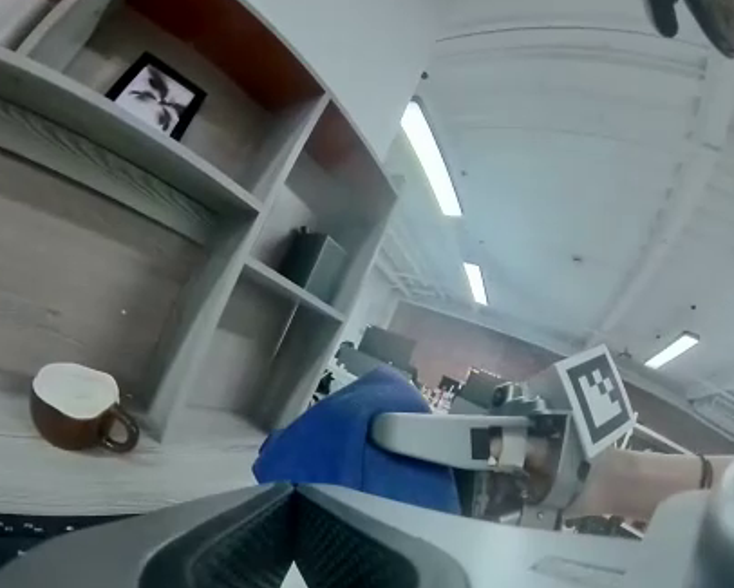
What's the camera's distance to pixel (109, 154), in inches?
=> 9.4 in
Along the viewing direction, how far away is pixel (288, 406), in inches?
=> 19.7 in
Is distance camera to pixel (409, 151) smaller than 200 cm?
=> no
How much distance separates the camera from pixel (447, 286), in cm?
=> 536.1 cm
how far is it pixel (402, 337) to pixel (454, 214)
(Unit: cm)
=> 128.9 cm
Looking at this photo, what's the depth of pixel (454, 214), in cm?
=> 259.2 cm
